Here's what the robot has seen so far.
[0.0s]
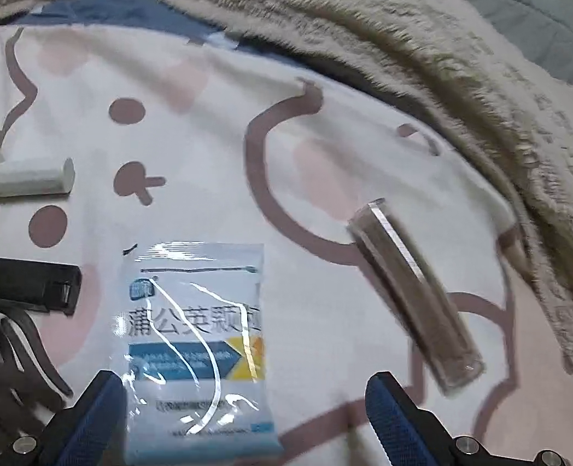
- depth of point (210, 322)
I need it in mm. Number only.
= 132
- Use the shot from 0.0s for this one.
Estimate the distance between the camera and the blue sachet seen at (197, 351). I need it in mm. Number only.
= 123
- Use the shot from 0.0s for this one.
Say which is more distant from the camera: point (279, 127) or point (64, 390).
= point (279, 127)
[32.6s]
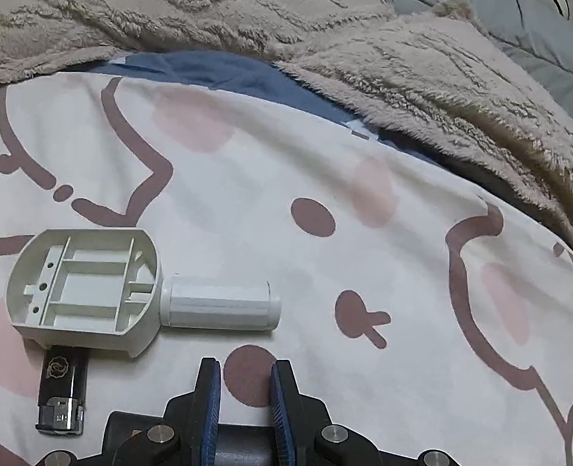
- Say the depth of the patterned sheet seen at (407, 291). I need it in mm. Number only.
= 156
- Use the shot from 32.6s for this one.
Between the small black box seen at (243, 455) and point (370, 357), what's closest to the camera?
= small black box seen at (243, 455)
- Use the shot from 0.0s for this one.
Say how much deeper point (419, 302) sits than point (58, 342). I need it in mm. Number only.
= 45
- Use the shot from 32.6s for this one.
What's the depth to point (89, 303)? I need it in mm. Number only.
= 103
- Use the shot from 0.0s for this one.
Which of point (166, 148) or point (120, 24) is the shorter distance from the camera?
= point (166, 148)
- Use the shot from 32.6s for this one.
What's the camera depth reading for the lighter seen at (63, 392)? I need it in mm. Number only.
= 94
